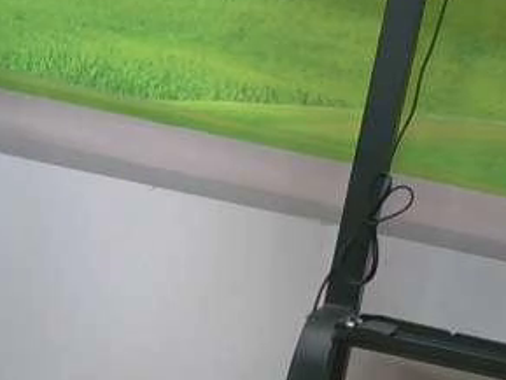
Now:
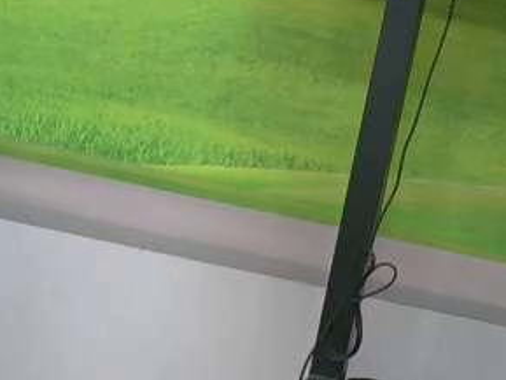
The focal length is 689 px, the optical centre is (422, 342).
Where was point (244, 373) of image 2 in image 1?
[256, 313]
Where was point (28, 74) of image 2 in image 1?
[39, 8]
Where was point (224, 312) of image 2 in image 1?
[236, 250]
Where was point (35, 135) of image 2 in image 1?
[46, 70]
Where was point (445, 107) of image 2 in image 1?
[460, 42]
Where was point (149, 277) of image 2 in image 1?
[160, 215]
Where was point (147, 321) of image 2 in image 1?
[158, 259]
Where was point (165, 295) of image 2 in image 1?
[176, 232]
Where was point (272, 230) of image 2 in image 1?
[285, 166]
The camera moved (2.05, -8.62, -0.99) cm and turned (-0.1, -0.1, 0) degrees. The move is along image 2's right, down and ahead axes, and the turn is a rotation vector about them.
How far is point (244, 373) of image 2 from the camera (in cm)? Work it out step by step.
Match in image 1: (256, 313)
Lens distortion: small
Without the rotation = (256, 313) rotated by (0.1, 0.1, 0) degrees = (257, 312)
Disparity in y = 312 − 373 = -61 px
Pixels from centre = 312 − 342 = -30 px
Depth = (focal length × move down − pixels from centre × move ahead) ÷ disparity = (689 × (-8.62) − (-30) × (-0.99)) ÷ (-61) = (-5939.18 − 29.7) ÷ (-61) = -5968.88 ÷ (-61) = 97.9 cm
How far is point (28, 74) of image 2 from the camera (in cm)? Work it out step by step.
Match in image 1: (39, 8)
Lens distortion: too large to triangulate
Depth by eye ≈ 92.5 cm
